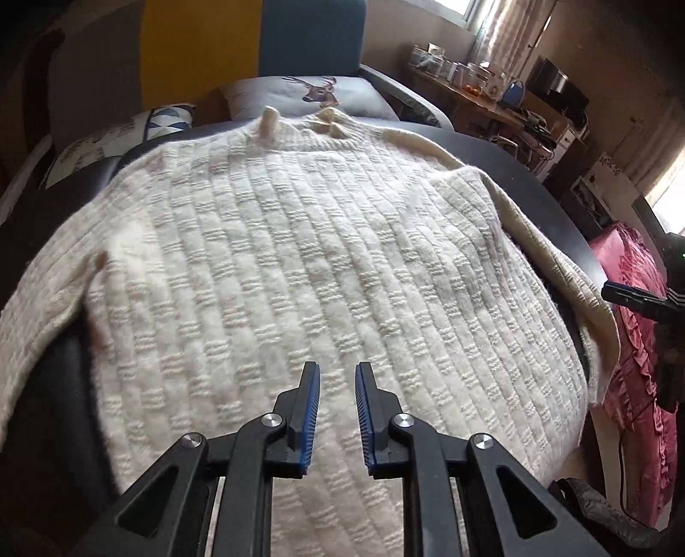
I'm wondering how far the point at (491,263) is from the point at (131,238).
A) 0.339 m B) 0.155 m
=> A) 0.339 m
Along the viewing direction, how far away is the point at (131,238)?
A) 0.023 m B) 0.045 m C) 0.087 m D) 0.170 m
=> D) 0.170 m
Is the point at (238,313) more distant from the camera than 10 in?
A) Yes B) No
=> B) No
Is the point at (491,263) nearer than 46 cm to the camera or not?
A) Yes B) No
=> A) Yes
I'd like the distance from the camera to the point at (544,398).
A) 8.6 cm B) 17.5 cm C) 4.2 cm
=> B) 17.5 cm
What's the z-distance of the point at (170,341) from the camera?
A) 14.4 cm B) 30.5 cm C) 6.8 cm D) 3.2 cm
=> A) 14.4 cm
